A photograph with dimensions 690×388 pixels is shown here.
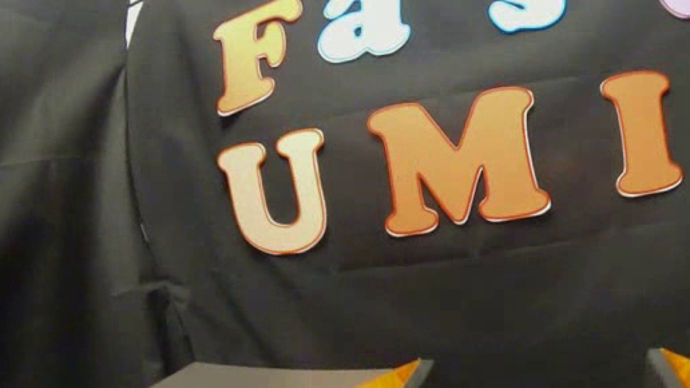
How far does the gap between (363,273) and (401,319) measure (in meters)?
0.151

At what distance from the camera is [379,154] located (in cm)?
97.1

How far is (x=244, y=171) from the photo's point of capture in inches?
43.14

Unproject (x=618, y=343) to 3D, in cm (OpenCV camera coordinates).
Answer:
(60.0, 42.3, 80.6)

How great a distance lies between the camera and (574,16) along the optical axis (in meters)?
0.832

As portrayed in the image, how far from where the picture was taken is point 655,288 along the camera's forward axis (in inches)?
30.46

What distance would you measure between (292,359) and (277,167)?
0.578 metres

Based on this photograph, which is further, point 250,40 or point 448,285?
point 250,40

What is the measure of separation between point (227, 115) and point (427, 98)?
0.541 metres

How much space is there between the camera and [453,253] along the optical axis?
0.927m

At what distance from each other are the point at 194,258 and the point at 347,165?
55.9 centimetres

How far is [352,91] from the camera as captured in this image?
998 mm

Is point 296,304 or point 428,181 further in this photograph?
point 296,304

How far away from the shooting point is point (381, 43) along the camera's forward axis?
98.5cm

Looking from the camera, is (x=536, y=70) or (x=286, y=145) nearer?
(x=536, y=70)

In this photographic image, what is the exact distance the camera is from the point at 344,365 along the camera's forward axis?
1.052 meters

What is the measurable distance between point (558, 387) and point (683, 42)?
1052 mm

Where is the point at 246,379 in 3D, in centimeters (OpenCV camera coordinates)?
(-19.7, 33.4, 64.0)

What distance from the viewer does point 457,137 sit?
0.914m

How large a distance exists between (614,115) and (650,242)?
352 mm

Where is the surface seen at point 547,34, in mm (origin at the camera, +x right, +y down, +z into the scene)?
(439, -432, 852)
